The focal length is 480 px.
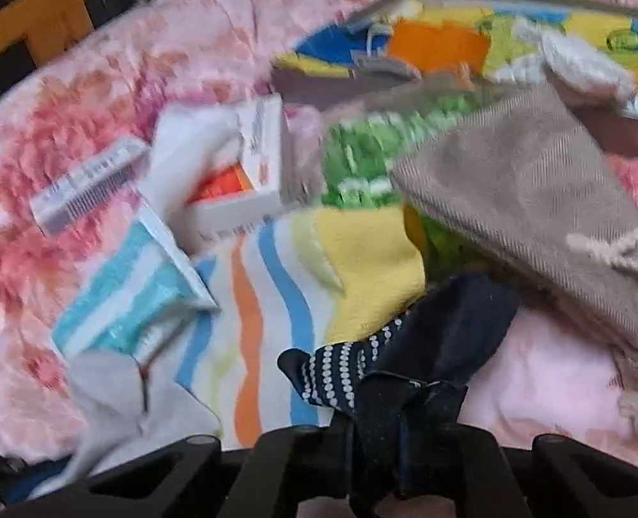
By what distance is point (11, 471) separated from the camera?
0.163 metres

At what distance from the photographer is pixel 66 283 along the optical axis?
0.276 metres

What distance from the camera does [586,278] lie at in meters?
0.149

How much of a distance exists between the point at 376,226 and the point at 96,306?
161mm

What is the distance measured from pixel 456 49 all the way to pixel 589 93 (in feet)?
0.365

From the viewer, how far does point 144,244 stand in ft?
0.837

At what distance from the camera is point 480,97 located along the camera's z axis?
0.262 metres

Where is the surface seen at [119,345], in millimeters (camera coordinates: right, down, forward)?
(-104, 43, 229)

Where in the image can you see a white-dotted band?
(401, 361)

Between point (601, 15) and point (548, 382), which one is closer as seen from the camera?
point (548, 382)

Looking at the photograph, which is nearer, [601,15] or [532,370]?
[532,370]

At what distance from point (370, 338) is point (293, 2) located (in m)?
0.582

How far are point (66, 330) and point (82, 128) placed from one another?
25.8 cm

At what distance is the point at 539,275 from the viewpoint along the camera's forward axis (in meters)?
0.154

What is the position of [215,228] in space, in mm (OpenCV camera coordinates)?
(-64, -19, 285)

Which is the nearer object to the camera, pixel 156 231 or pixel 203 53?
pixel 156 231

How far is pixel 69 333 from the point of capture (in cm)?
23.6

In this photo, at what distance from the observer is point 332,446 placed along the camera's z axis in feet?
0.311
